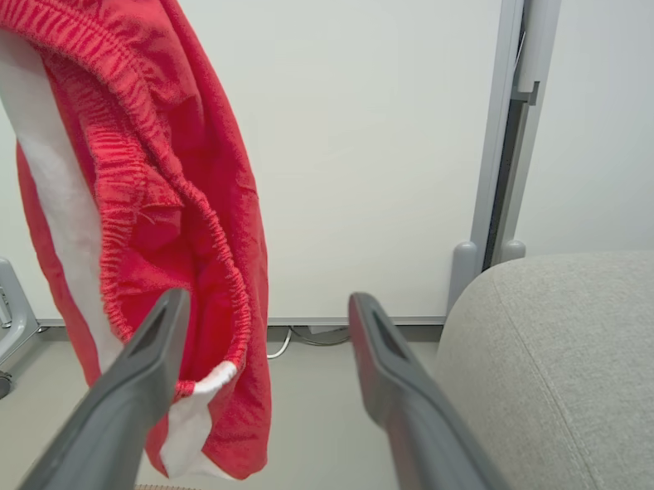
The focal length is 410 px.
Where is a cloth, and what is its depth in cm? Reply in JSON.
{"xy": [144, 109], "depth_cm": 13.5}
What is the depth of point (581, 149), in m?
0.62
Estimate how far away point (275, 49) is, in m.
0.60
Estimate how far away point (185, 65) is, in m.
0.15
